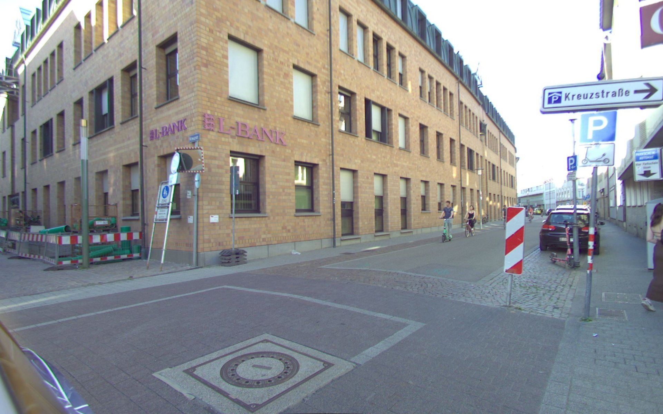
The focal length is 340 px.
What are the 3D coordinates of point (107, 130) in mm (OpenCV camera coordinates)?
(-9284, -3110, 14586)

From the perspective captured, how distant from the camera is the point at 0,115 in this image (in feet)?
100

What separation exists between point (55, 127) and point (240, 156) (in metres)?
15.1

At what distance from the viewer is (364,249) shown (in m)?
14.9

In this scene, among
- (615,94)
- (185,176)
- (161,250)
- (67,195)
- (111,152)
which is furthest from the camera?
(67,195)

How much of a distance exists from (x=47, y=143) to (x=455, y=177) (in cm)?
2897

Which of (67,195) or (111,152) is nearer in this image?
(111,152)

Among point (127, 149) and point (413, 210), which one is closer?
point (127, 149)

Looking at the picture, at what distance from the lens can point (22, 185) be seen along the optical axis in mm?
24895

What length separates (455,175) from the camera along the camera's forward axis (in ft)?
93.5

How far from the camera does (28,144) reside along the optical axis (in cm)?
2366

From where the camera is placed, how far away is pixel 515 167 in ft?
205

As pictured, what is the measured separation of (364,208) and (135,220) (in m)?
10.1

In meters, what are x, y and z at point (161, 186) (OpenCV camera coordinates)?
(-4.89, -0.57, 10.23)

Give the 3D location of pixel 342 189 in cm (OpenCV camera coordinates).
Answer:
(74, -74, 1638)

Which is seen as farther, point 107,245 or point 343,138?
point 343,138

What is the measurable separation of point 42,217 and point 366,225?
65.5 feet

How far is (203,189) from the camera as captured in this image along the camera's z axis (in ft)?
34.0

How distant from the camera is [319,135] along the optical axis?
14.7 metres

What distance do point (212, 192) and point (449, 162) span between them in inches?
856

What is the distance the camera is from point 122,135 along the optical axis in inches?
541

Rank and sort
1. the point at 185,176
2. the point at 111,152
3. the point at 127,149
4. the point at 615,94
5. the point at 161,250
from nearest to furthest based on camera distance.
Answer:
the point at 615,94 → the point at 185,176 → the point at 161,250 → the point at 127,149 → the point at 111,152

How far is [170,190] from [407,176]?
586 inches
